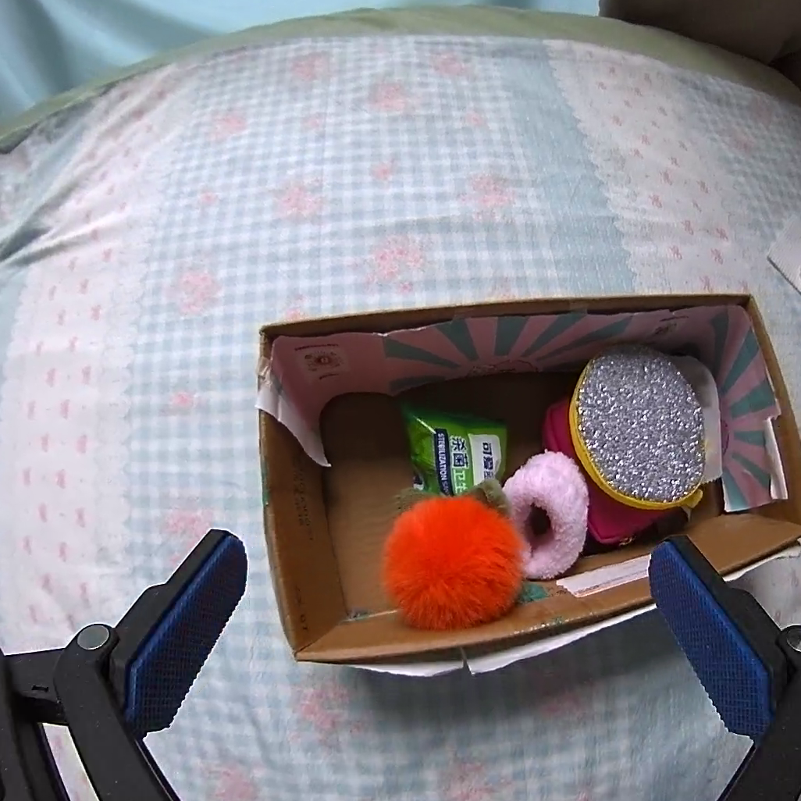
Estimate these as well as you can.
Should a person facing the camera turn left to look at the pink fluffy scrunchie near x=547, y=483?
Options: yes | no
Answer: yes
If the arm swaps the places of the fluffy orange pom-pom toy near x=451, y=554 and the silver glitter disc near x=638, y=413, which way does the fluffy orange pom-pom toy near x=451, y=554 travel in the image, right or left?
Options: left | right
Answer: right
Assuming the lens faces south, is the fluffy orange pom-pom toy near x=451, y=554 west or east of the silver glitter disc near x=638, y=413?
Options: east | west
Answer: east
